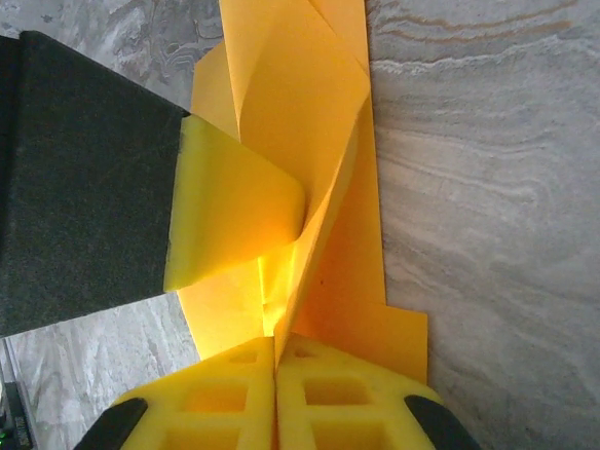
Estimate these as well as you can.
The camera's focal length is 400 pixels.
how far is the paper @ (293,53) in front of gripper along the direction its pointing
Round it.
6 centimetres
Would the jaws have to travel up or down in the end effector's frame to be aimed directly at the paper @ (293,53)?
up
